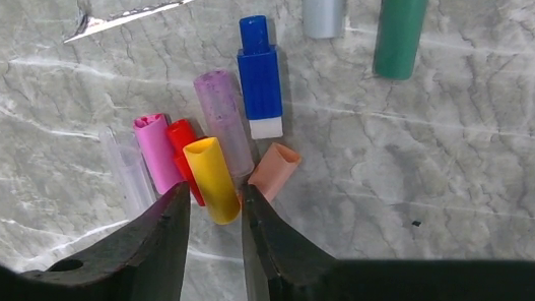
Input: Range to the hollow yellow pen cap? Roughly is fine.
Output: 5in
